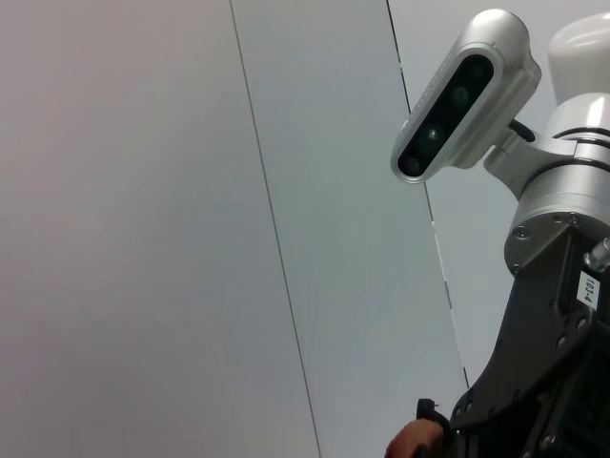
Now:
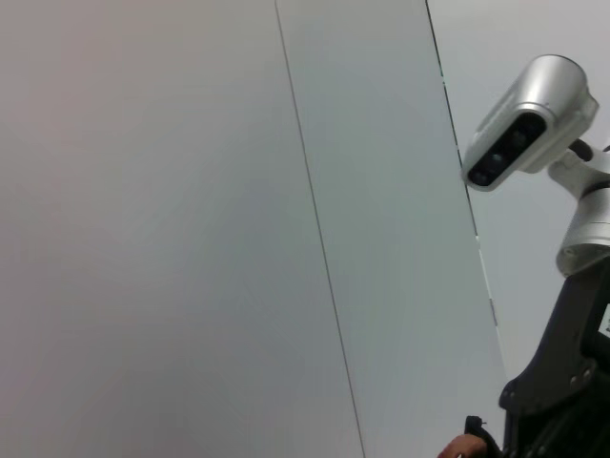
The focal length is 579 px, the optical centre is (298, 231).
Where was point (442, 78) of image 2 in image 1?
[399, 64]
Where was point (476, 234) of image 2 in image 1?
[431, 220]
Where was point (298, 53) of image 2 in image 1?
[252, 35]
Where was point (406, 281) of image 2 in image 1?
[363, 270]
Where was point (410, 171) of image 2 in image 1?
[367, 158]
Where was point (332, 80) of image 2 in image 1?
[287, 63]
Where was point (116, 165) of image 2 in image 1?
[56, 147]
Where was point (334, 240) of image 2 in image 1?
[290, 228]
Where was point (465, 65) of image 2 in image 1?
[421, 51]
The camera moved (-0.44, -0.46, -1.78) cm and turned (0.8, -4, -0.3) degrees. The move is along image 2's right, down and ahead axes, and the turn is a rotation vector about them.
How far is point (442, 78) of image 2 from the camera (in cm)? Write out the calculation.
Same point in image 1: (399, 64)
Lens distortion: small
Without the rotation = (399, 64) rotated by (-0.8, 4, 0.3) degrees = (442, 71)
Disparity in y = 71 - 78 = -7 px, too small to triangulate
Depth ~ 90.8 cm
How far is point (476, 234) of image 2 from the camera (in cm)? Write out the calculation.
Same point in image 1: (431, 220)
Lens distortion: small
Without the rotation = (431, 220) rotated by (-0.8, 4, 0.3) degrees = (474, 229)
Disparity in y = 229 - 234 = -5 px, too small to triangulate
Depth ~ 93.6 cm
